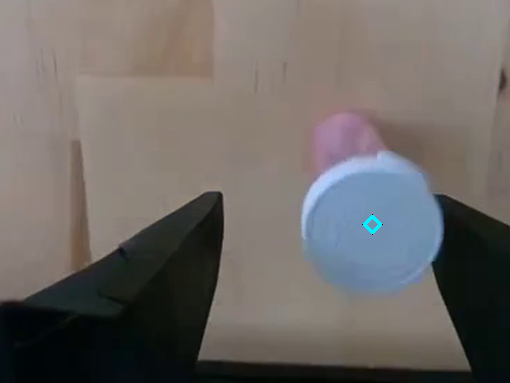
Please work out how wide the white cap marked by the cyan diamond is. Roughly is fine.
~27 mm
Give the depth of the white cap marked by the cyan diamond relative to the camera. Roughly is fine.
~86 mm
